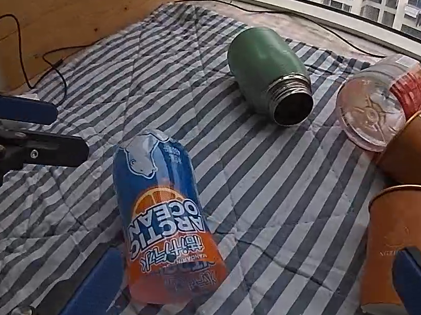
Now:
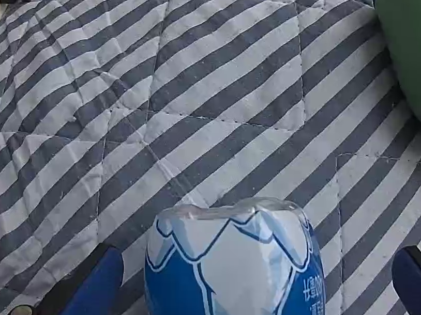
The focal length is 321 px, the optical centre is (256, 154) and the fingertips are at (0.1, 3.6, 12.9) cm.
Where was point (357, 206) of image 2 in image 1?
[231, 158]
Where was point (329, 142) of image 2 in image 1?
[211, 137]
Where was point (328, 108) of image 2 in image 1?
[211, 124]
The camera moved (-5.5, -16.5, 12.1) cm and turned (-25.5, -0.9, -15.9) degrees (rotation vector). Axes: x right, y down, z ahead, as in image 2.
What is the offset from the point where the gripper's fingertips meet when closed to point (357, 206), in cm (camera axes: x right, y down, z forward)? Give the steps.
In image 1: (231, 158)
Lens distortion: small
Corrected for the turn = (231, 158) rotated by (25.5, 0.9, 15.9) degrees = (255, 0)
Shift in y = 0 − 206 = -206 px
Pixels from centre = 0 − 154 = -154 px
Depth = (focal length × move down − pixels from centre × move ahead) ÷ shift = (321 × (-16.5) − (-154) × 12.1) ÷ (-206) = (-5296.5 − (-1863.4)) ÷ (-206) = -3433.1 ÷ (-206) = 16.7 cm
Right of the camera ≈ 5.5 cm
Down from the camera ≈ 2.8 cm
From the fingertips = (right, down, depth) − fingertips = (5.5, 2.8, 16.7) − (0.1, 3.6, 12.9) = (5.4, -0.8, 3.8) cm
Would closing now pinch that exact spot? no
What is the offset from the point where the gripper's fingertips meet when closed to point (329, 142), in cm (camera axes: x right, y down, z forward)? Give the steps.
In image 1: (211, 137)
Lens distortion: small
Corrected for the turn = (211, 137) rotated by (25.5, 0.9, 15.9) degrees = (239, -32)
Shift in y = -32 − 142 = -174 px
Pixels from centre = -32 − 154 = -186 px
Depth = (focal length × move down − pixels from centre × move ahead) ÷ shift = (321 × (-16.5) − (-186) × 12.1) ÷ (-174) = (-5296.5 − (-2250.6)) ÷ (-174) = -3045.9 ÷ (-174) = 17.5 cm
Right of the camera = (x − centre x) × depth ÷ focal length = (329 − 256) × 17.5 ÷ 321 = 4.0 cm
Down from the camera = (y − centre y) × depth ÷ focal length = (142 − 154) × 17.5 ÷ 321 = -0.7 cm
From the fingertips = (right, down, depth) − fingertips = (4.0, -0.7, 17.5) − (0.1, 3.6, 12.9) = (3.9, -4.3, 4.6) cm
Would closing now pinch that exact spot? no
